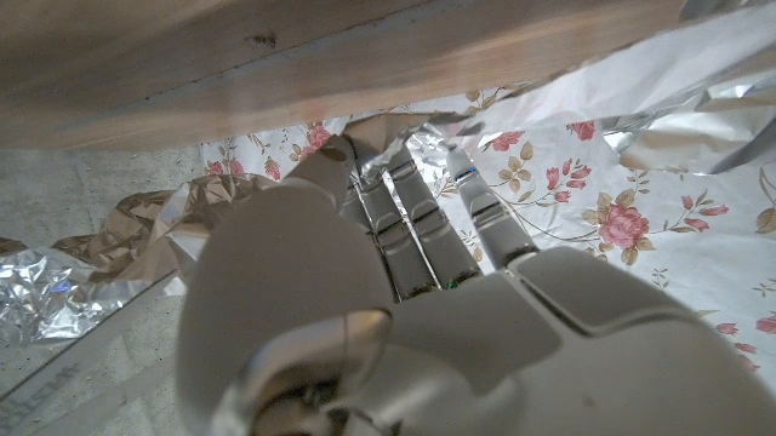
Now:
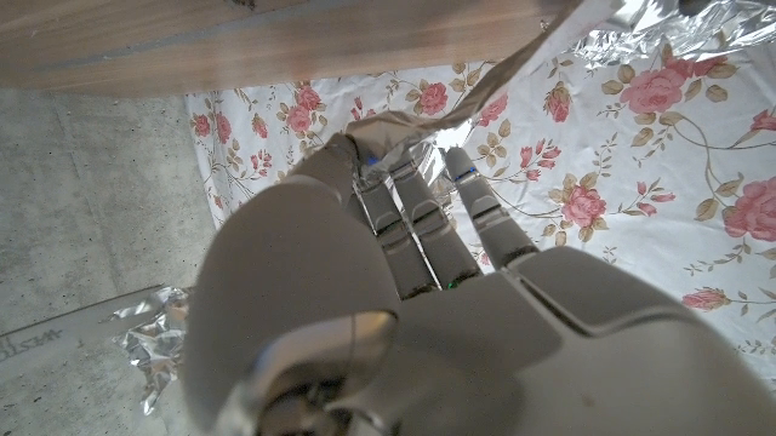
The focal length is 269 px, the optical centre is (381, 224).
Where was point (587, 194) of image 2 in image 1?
[626, 213]
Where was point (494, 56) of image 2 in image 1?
[508, 81]
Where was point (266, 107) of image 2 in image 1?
[278, 149]
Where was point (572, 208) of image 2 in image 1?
[611, 229]
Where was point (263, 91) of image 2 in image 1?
[276, 134]
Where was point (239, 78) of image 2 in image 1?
[253, 122]
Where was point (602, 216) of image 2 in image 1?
[645, 235]
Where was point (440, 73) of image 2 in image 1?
[454, 102]
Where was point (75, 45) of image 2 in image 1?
[96, 101]
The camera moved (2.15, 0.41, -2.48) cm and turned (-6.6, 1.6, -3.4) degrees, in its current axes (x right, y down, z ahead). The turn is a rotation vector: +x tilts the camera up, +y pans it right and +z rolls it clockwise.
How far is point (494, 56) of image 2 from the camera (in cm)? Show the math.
Match in image 1: (508, 81)
Lens distortion: small, but non-square pixels can throw off triangulation
Estimated depth ≈ 39.2 cm
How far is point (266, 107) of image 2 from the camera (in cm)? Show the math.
Match in image 1: (278, 149)
Lens distortion: small, but non-square pixels can throw off triangulation
Estimated depth ≈ 59.6 cm
